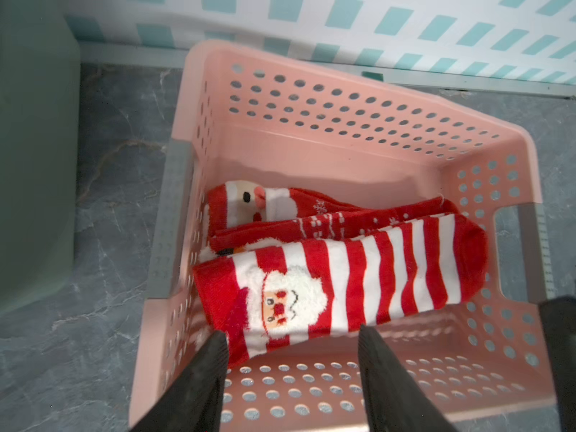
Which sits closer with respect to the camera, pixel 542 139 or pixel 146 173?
pixel 146 173

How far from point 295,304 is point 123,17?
272 millimetres

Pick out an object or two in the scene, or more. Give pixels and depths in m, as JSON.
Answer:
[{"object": "pink basket", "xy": [354, 123], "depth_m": 0.217}, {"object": "socks", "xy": [334, 284], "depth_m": 0.176}]

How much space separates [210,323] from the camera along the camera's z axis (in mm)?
152

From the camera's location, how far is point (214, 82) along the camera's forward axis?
0.548 feet

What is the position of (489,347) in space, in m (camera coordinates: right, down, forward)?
(0.189, 0.116, 0.228)

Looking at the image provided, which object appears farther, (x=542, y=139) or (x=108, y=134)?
(x=542, y=139)

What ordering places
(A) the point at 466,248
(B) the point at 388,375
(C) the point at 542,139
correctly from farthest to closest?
(C) the point at 542,139
(A) the point at 466,248
(B) the point at 388,375

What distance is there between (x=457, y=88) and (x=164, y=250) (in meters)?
0.428

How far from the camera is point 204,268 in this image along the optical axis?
15.0cm

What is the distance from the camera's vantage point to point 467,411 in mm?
163

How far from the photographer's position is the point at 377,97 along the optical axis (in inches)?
7.37

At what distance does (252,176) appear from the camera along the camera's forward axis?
0.739 feet

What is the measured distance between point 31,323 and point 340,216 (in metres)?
0.239

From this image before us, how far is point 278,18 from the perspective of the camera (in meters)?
0.237

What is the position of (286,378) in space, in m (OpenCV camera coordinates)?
(-0.001, 0.111, 0.180)

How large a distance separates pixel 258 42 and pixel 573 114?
0.519 meters

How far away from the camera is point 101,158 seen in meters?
0.198
